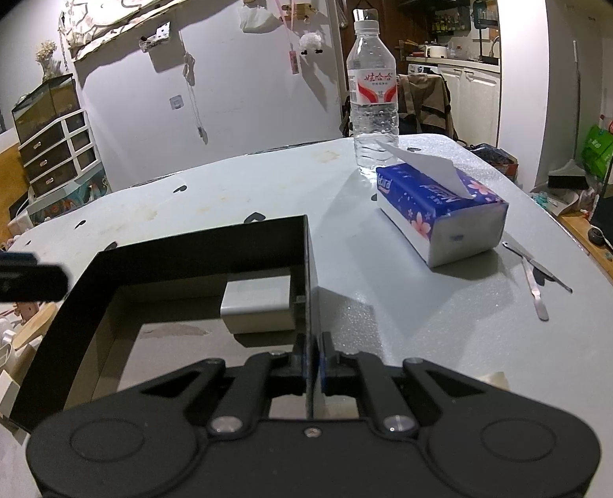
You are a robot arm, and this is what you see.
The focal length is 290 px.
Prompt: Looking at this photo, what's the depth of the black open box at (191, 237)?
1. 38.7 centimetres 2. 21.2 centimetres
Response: 2. 21.2 centimetres

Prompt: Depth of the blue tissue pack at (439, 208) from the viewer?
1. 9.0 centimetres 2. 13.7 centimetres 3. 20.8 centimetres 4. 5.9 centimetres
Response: 3. 20.8 centimetres

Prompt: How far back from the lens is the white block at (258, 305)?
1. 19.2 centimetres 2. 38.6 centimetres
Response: 1. 19.2 centimetres

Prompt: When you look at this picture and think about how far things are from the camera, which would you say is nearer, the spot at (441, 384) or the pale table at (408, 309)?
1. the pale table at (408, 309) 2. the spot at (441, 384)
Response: 2. the spot at (441, 384)

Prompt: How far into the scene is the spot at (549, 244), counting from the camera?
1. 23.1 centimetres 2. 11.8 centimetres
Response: 1. 23.1 centimetres

